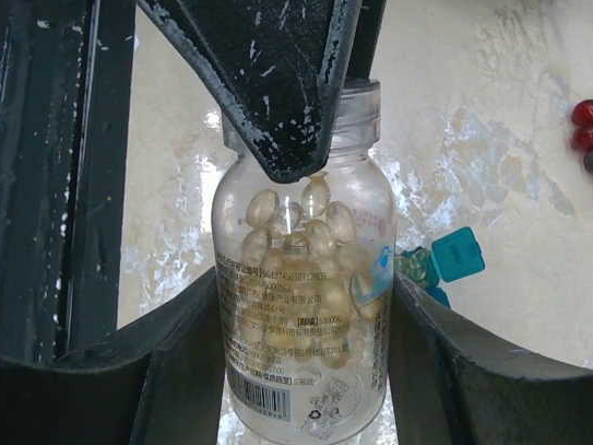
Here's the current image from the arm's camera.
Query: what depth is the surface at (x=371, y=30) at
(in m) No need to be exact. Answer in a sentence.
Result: The camera sees the surface at (x=371, y=30) at a depth of 0.11 m.
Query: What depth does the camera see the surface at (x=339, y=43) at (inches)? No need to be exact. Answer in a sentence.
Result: In this image, the depth of the surface at (x=339, y=43) is roughly 3 in.
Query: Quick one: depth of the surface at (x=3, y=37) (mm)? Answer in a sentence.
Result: The camera sees the surface at (x=3, y=37) at a depth of 360 mm.
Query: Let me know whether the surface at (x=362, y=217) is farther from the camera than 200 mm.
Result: No.
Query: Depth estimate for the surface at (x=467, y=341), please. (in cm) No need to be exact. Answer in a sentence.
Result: The distance from the camera to the surface at (x=467, y=341) is 8 cm.
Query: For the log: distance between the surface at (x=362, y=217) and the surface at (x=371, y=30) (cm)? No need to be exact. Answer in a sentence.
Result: The segment joining the surface at (x=362, y=217) and the surface at (x=371, y=30) has a length of 5 cm.
